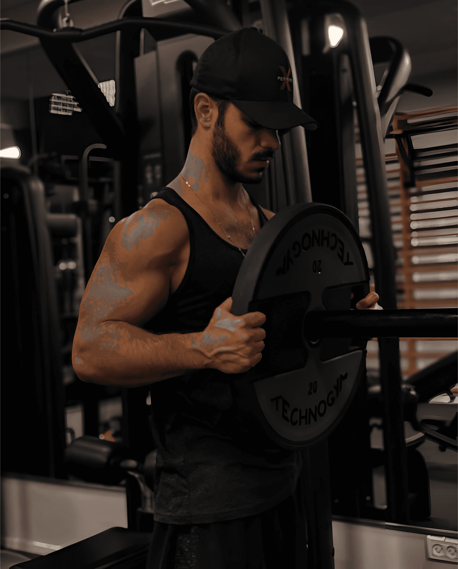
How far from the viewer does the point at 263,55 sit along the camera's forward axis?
48.6 inches

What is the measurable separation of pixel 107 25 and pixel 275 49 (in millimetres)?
1102

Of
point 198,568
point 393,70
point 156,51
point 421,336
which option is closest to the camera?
point 421,336

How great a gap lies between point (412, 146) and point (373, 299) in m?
0.64

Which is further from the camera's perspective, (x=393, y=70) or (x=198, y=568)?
(x=393, y=70)

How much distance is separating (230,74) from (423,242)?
3.00 feet

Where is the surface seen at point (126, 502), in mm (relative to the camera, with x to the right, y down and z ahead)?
(-437, 923, 2422)

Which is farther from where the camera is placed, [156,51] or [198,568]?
[156,51]

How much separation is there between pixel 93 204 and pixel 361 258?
1.44m

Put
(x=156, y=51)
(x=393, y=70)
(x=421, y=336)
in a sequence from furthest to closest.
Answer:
(x=156, y=51) > (x=393, y=70) > (x=421, y=336)

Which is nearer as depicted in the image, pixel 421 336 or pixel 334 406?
pixel 421 336

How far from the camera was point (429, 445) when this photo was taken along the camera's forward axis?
6.00 ft

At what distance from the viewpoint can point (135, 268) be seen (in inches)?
46.3

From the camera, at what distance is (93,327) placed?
1.17m

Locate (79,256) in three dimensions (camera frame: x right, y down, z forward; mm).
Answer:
(-666, -123, 2541)

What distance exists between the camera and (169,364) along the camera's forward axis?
1148mm

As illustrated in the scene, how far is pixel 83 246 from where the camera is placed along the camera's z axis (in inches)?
99.7

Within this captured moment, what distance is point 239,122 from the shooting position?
1.24 metres

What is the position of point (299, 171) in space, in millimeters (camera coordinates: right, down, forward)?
(236, -382, 1925)

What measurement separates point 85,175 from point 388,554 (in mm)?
1875

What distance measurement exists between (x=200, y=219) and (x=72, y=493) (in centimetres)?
184

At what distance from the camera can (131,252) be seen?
3.85ft

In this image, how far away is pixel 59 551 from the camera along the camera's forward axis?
6.15 ft
